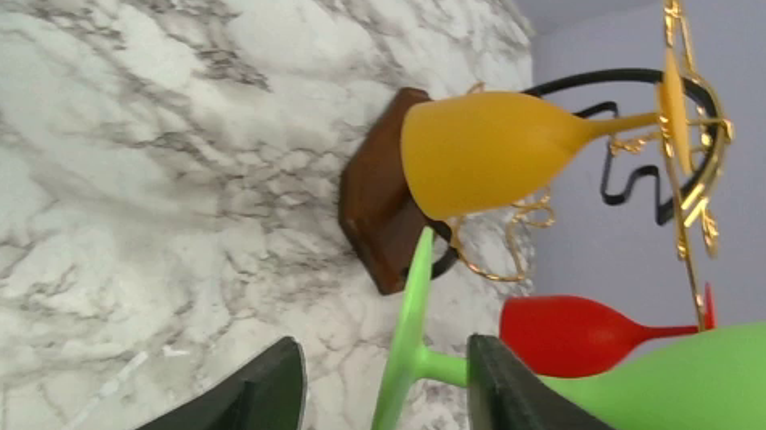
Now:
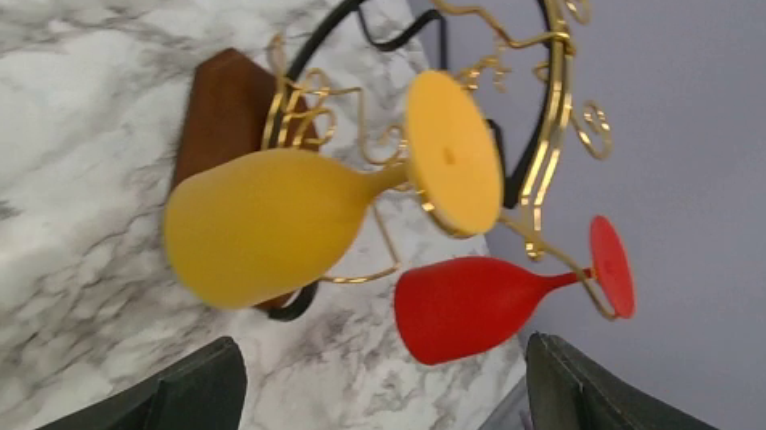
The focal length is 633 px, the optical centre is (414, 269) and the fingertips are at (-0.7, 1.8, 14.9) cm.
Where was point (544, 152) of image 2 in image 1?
[700, 191]
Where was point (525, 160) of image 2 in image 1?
[681, 193]
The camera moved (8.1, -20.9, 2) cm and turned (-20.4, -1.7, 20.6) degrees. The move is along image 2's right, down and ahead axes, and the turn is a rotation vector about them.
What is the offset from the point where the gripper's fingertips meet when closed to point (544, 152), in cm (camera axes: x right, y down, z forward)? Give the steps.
Match in image 1: (700, 191)
Lens distortion: small
Corrected for the turn = (700, 191) rotated by (20.4, 1.7, -20.6) degrees = (670, -181)
Shift in y = -181 - 152 = -333 px
Pixels from centre = -181 - 269 = -450 px
Depth = (focal length · move down - pixels from centre · move ahead) / shift = (633 · (-20.9) - (-450) · 2) / (-333) = (-13229.7 - (-900)) / (-333) = -12329.7 / (-333) = 37.0 cm
Right of the camera = (x - centre x) · depth / focal length = (544 - 414) · 37.0 / 633 = 7.6 cm
Down from the camera = (y - centre y) · depth / focal length = (152 - 269) · 37.0 / 633 = -6.8 cm
From the fingertips = (right, down, depth) - fingertips = (7.6, -6.8, 37.0) - (-0.7, 1.8, 14.9) = (8.3, -8.6, 22.1) cm
Between the fingers? no
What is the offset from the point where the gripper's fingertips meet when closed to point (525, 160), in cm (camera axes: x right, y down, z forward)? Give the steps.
Match in image 1: (681, 193)
Lens distortion: small
Corrected for the turn = (681, 193) rotated by (20.4, 1.7, -20.6) degrees = (649, -169)
Shift in y = -169 - 160 = -329 px
Pixels from centre = -169 - 269 = -438 px
Depth = (focal length · move down - pixels from centre · move ahead) / shift = (633 · (-20.9) - (-438) · 2) / (-329) = (-13229.7 - (-876)) / (-329) = -12353.7 / (-329) = 37.5 cm
Right of the camera = (x - centre x) · depth / focal length = (525 - 414) · 37.5 / 633 = 6.6 cm
Down from the camera = (y - centre y) · depth / focal length = (160 - 269) · 37.5 / 633 = -6.5 cm
From the fingertips = (right, down, depth) - fingertips = (6.6, -6.5, 37.5) - (-0.7, 1.8, 14.9) = (7.3, -8.3, 22.6) cm
Between the fingers? no
